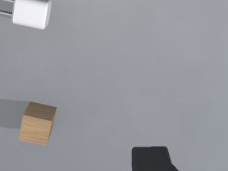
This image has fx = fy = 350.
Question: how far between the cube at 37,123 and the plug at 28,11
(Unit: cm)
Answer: approx 10.9cm

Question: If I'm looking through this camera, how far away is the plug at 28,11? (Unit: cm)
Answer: It's about 30.0cm away.

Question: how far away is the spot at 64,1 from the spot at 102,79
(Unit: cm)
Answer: They're about 8.6cm apart.

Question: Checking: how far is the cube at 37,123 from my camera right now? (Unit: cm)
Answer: It's about 34.0cm away.

